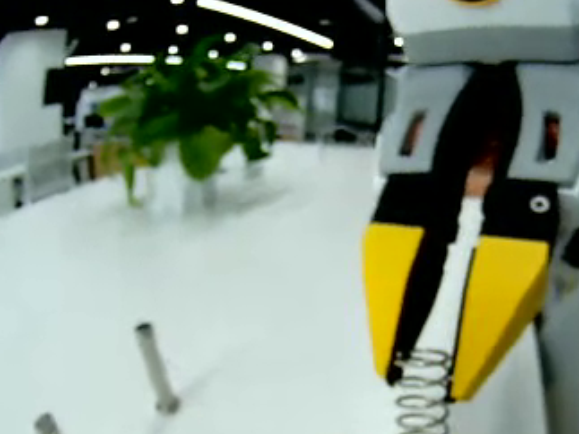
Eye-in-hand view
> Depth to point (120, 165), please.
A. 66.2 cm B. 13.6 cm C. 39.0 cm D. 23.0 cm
A.
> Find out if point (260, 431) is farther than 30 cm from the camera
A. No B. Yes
A.
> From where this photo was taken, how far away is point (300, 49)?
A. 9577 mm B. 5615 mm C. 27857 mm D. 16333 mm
B.
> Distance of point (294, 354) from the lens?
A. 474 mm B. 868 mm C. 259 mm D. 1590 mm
C.
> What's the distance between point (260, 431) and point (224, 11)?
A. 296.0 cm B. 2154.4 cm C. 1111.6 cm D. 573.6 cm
D.
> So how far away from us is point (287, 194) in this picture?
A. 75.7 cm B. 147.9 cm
A.
